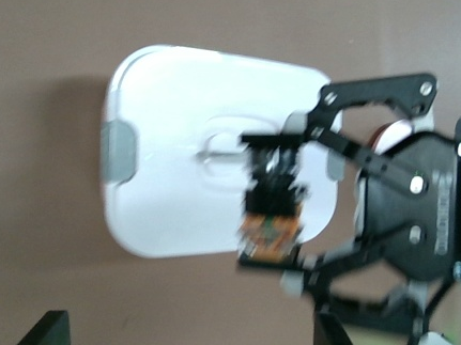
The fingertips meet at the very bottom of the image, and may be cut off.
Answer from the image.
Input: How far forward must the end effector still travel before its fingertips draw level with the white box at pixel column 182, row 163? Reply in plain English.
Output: Moving straight along its axis, the tool tip reaches the level of the white box at pixel column 182, row 163 after 31.6 cm.
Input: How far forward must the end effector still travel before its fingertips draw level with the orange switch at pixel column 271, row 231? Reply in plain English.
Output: Moving straight along its axis, the tool tip reaches the level of the orange switch at pixel column 271, row 231 after 8.2 cm.
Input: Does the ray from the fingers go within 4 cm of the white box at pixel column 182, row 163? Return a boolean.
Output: False
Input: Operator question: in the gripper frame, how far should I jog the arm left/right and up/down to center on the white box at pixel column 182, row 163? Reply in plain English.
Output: In the end effector's frame, pointing the fingers straight at the white box at pixel column 182, row 163 calls for a shift of 3.0 cm left and 5.2 cm up.
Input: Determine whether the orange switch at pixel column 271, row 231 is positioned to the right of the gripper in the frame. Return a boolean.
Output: True
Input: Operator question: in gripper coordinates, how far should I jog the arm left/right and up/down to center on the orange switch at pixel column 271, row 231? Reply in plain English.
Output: Aligning the claw with the orange switch at pixel column 271, row 231 in the end effector's frame takes 4.2 cm right and 2.4 cm up.
